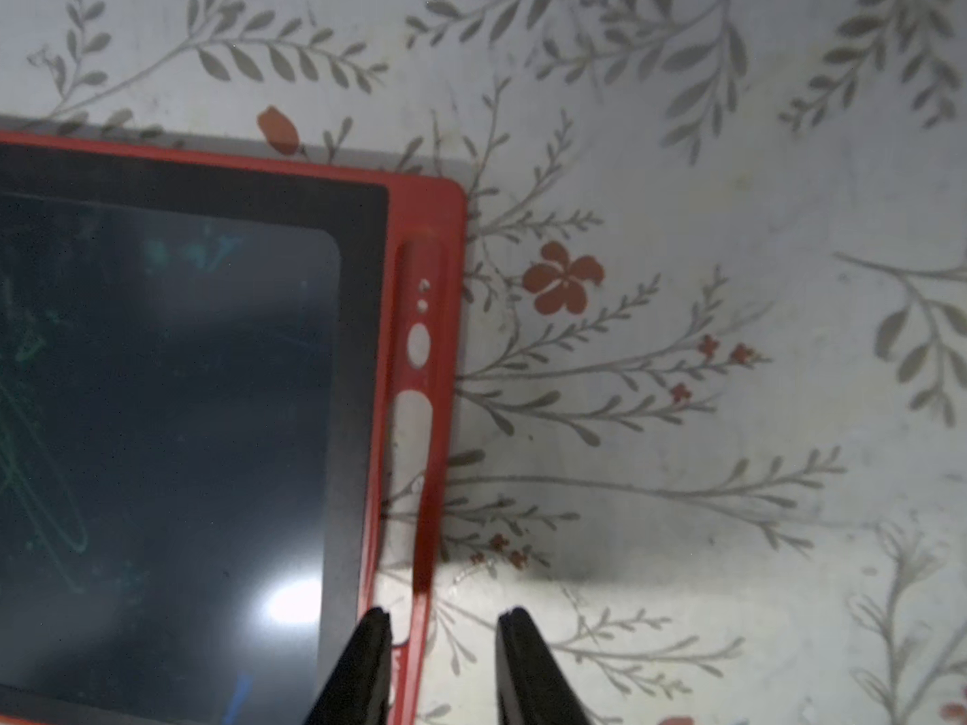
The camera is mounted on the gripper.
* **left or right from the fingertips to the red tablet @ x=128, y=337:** left
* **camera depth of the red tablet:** 4.0in
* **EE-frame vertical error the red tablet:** up 1.9in
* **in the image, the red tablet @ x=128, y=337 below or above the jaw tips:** above
